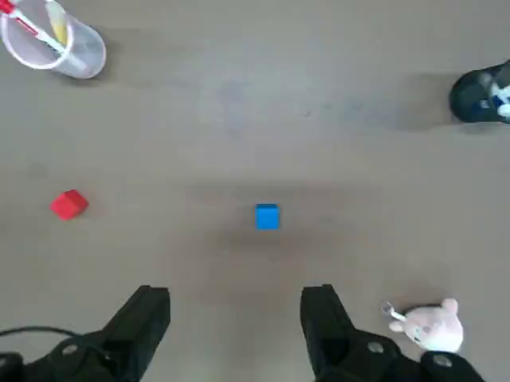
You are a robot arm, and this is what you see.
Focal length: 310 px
Question: I need the width of the blue block at pixel (268,212). Give it in centimetres. A rough figure will do.
Answer: 4 centimeters

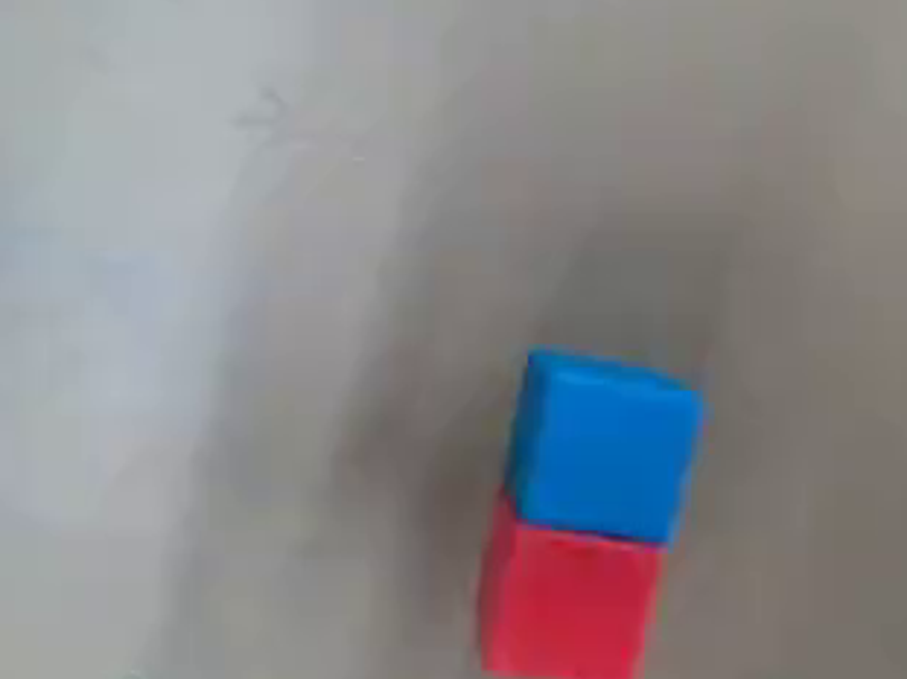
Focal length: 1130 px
Question: I need the width of the blue magnetic block at pixel (602,444). Give it in centimetres. A rough figure will do.
Answer: 4 centimeters

